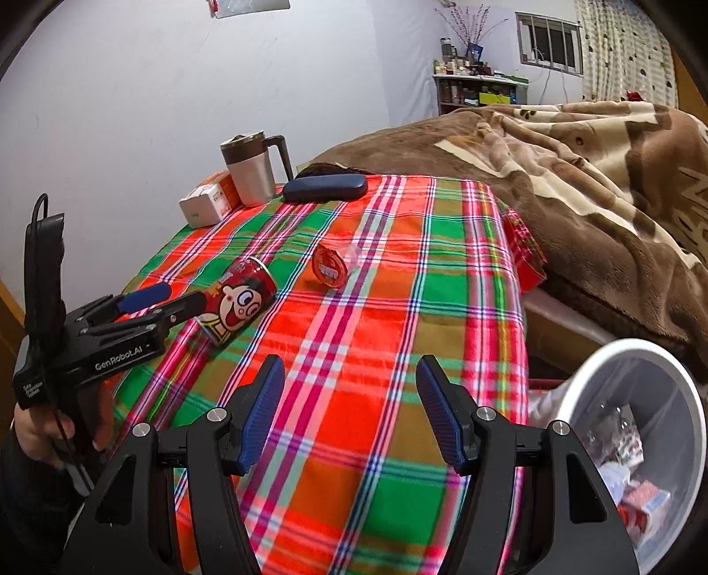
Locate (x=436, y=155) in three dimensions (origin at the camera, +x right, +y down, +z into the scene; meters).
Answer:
(0.207, -0.319, 0.547)

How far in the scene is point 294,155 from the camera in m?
1.196

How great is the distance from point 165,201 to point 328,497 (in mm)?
1113

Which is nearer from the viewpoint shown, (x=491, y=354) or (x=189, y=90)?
(x=491, y=354)

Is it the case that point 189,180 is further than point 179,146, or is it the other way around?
point 189,180

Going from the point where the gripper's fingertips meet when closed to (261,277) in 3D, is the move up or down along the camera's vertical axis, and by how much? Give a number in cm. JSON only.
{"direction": "up", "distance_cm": 5.2}

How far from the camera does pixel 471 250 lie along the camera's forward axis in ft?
0.920

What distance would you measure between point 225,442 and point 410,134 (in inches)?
30.53

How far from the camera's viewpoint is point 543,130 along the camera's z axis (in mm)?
638

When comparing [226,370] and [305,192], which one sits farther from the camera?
[305,192]

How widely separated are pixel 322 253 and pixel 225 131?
1017mm

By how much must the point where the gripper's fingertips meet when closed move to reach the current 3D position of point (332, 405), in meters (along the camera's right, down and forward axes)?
(-0.012, 0.047, 0.063)

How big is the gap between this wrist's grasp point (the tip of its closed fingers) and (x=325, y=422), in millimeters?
80

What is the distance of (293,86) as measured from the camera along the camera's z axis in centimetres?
99.8

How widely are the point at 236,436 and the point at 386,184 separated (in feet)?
1.431

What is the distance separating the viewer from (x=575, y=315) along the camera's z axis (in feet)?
1.088

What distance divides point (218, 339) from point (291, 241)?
17.3 centimetres

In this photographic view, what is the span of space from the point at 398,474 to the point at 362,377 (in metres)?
0.081

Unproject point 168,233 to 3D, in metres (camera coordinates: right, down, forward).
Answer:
(-0.720, -0.246, 0.919)

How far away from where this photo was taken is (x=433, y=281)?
25.9 centimetres

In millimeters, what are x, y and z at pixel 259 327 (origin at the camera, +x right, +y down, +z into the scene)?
(-85, 33, 259)

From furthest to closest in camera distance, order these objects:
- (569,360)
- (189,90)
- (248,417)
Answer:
(189,90) > (569,360) > (248,417)

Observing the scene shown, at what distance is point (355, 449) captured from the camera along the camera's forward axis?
165 mm

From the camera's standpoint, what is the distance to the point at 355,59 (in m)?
1.125

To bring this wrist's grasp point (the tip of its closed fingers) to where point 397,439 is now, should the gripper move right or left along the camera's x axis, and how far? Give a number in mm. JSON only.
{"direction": "right", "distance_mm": 34}

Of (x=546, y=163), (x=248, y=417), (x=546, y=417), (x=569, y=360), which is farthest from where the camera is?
(x=546, y=163)

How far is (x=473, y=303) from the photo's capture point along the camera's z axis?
23.0 centimetres
